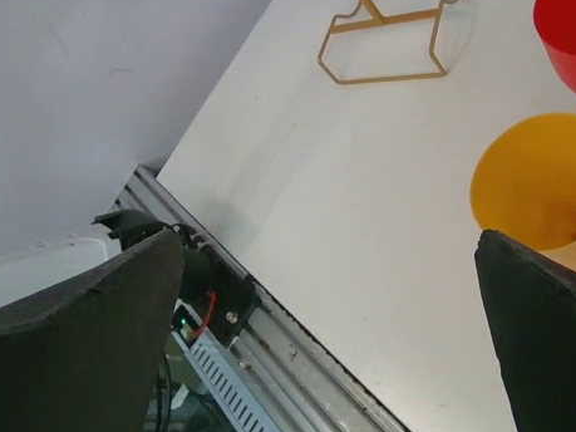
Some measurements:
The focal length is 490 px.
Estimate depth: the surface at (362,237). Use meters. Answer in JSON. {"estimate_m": 0.525}
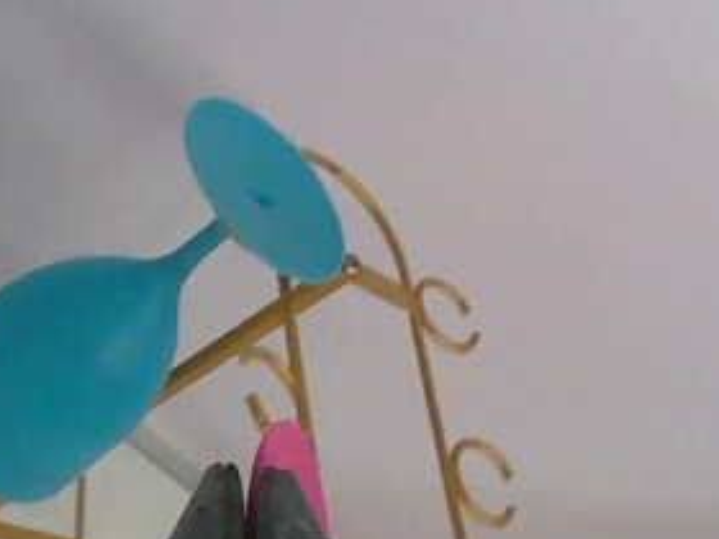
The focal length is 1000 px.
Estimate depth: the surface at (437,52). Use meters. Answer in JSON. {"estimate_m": 0.535}
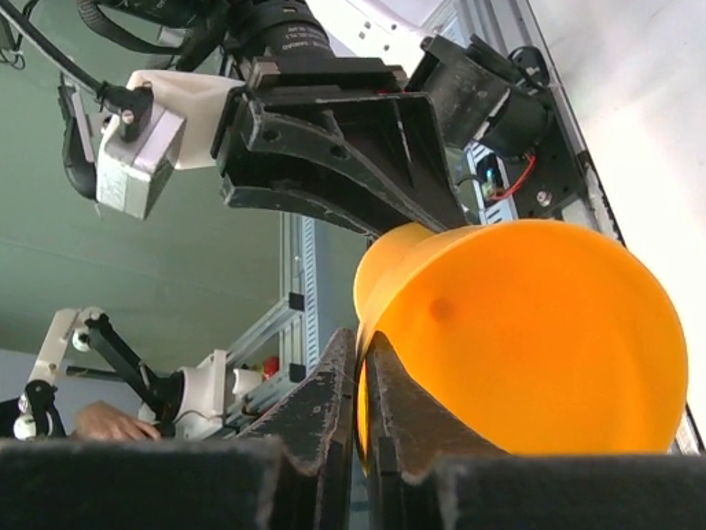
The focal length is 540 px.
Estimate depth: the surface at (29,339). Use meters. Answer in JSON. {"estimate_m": 1.714}
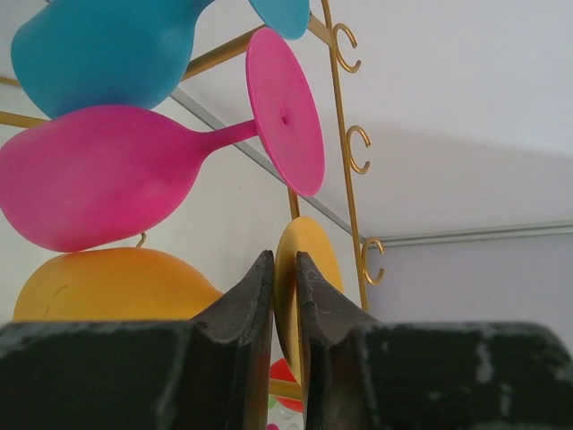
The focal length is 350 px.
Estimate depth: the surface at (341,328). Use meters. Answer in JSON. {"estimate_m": 0.071}
